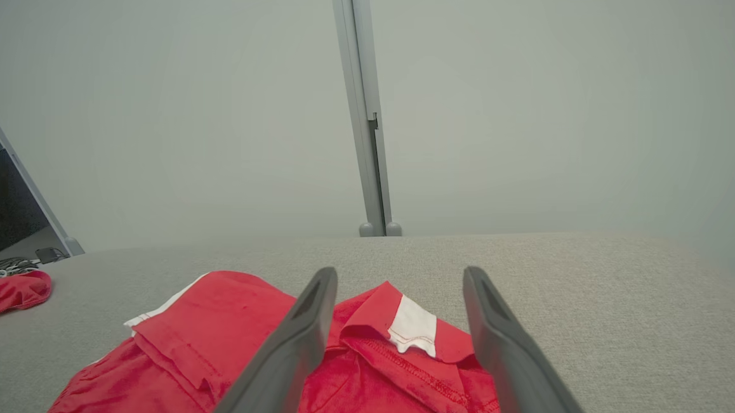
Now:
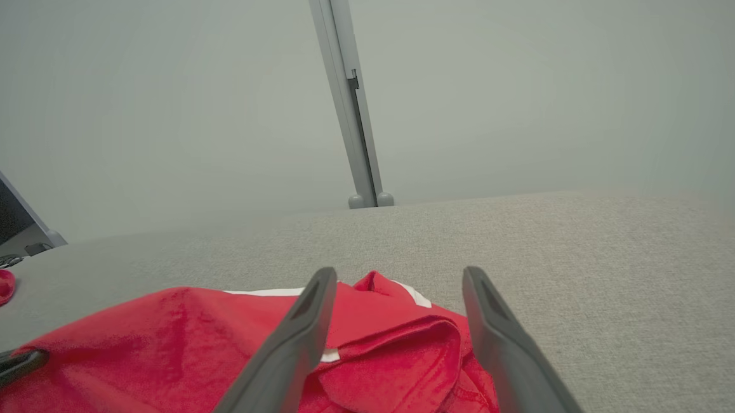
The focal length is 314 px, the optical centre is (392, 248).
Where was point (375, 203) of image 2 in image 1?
[384, 231]
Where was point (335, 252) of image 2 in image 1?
[355, 274]
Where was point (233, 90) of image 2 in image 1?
[263, 122]
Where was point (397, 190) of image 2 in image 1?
[407, 222]
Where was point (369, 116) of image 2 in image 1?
[385, 153]
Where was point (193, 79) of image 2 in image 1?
[228, 110]
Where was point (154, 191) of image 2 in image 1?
[176, 208]
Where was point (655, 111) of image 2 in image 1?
[644, 165]
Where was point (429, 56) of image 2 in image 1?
[442, 105]
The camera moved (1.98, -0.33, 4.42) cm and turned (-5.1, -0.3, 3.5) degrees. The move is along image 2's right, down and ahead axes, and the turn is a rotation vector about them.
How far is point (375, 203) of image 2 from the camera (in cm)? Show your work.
In image 1: (384, 231)
Lens distortion: small
Corrected for the turn = (384, 231) rotated by (5.1, 0.3, -3.5) degrees = (384, 203)
Shift in x = 384 - 375 = 9 px, too small to triangulate
Depth ≈ 79.5 cm
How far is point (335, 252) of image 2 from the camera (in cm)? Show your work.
In image 1: (355, 274)
Lens distortion: small
Corrected for the turn = (355, 274) rotated by (5.1, 0.3, -3.5) degrees = (358, 248)
Shift in x = 358 - 335 = 23 px
Pixels from centre = 358 - 392 = -34 px
Depth = (focal length · move right - pixels from centre · move ahead) / shift = (314 · 1.98 - (-34) · 4.42) / 23 = (621.72 - (-150.28)) / 23 = 772 / 23 = 33.6 cm
